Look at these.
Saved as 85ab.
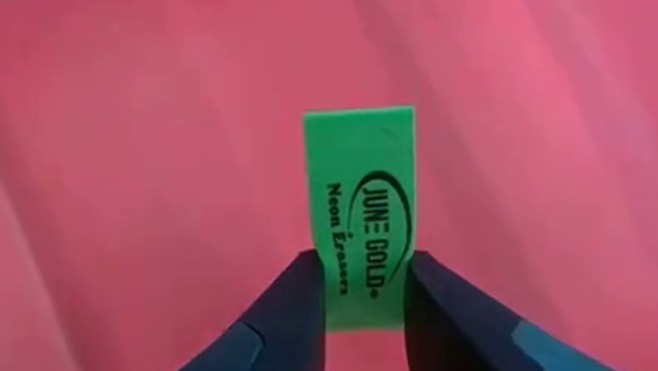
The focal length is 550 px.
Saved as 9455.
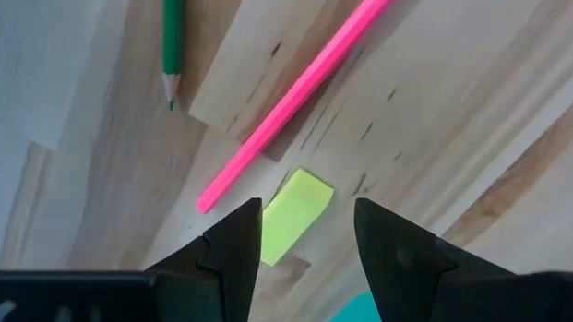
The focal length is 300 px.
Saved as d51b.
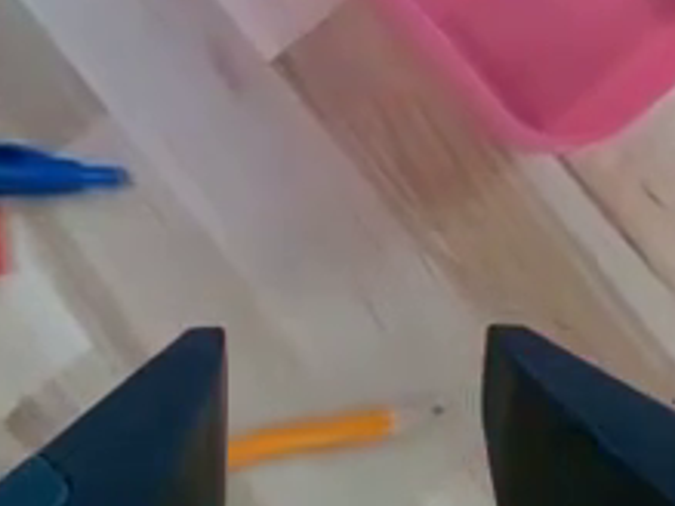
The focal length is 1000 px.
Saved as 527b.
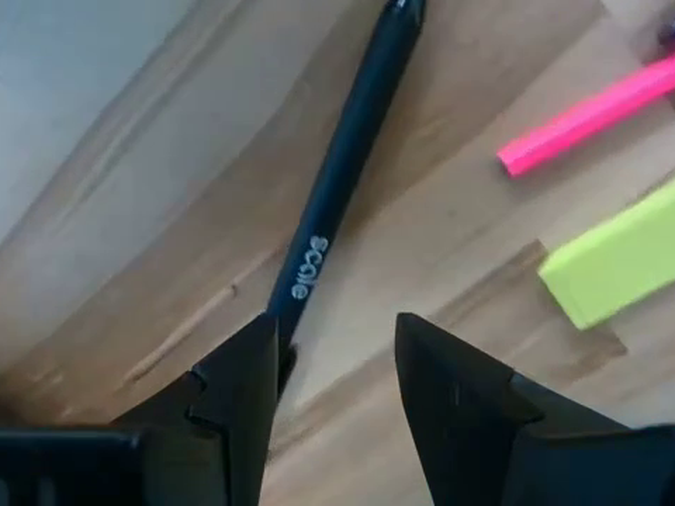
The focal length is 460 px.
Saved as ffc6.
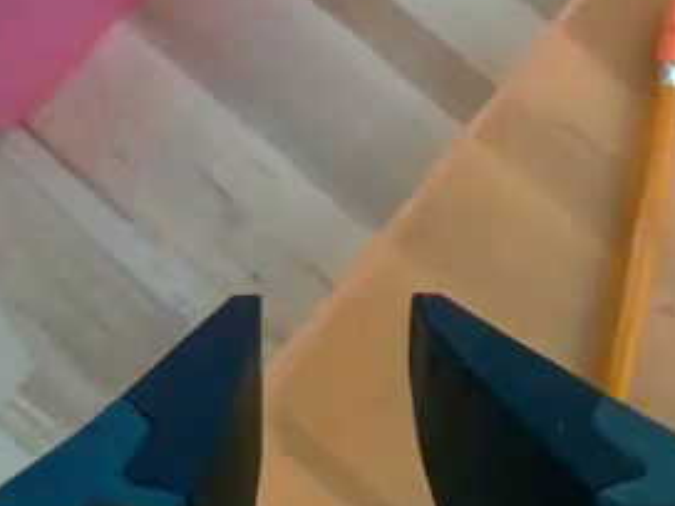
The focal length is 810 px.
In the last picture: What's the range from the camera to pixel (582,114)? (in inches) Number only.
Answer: 10.1
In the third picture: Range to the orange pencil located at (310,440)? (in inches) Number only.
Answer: 10.9
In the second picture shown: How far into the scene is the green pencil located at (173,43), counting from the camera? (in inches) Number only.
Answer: 4.4
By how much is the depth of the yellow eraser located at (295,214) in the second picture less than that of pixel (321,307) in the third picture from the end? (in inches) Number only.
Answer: 5.4
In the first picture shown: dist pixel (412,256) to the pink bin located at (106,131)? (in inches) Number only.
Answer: 3.3
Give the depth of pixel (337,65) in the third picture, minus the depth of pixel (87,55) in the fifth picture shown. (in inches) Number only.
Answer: 1.5
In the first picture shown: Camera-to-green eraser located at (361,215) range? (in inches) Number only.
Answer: 3.8
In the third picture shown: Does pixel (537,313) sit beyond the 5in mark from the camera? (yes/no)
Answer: Yes.
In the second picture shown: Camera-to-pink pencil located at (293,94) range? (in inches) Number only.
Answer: 4.6
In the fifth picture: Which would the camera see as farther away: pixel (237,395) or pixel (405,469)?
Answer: pixel (405,469)
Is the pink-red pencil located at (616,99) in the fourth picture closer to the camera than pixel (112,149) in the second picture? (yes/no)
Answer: Yes.
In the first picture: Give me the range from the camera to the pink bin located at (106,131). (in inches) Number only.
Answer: 5.4
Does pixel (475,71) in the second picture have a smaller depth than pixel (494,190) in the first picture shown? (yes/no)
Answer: Yes.
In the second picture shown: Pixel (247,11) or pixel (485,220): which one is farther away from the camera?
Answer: pixel (485,220)
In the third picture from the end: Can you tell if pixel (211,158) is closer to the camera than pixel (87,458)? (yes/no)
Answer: No.
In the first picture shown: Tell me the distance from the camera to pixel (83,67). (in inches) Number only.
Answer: 5.4
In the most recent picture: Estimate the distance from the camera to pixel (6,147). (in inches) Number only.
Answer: 9.5
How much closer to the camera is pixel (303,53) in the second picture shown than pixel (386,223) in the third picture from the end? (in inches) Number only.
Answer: 6.5
